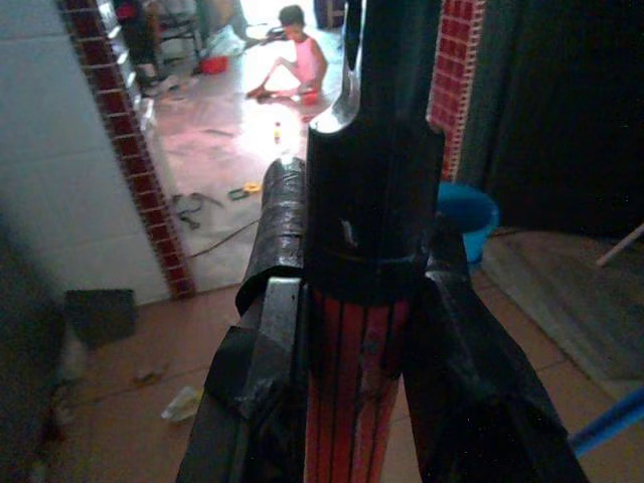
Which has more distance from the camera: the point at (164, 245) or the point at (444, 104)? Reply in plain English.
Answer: It's the point at (444, 104).
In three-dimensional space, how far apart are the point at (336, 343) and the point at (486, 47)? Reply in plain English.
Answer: It's about 47.5 in.
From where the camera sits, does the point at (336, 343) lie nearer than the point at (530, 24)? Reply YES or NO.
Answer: YES.
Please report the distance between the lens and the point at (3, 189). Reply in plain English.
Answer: It's 35.6 in away.
